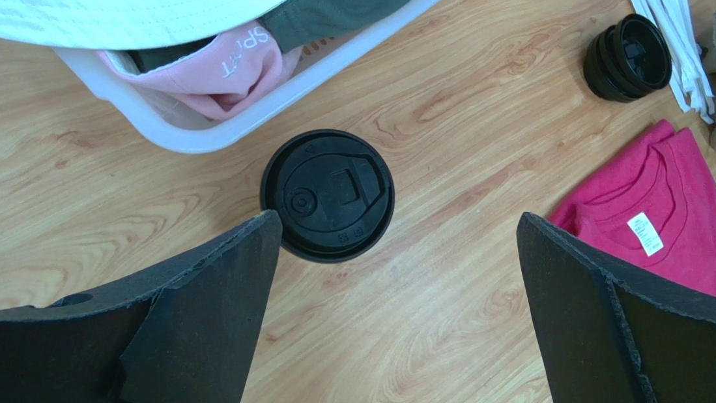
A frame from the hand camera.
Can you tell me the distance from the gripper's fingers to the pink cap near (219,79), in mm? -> 167 mm away.
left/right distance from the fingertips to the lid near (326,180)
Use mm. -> It comes to 47 mm to the left.
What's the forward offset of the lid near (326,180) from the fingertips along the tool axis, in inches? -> About 3.4 in along the axis.
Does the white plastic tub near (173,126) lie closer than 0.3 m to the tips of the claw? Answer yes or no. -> yes
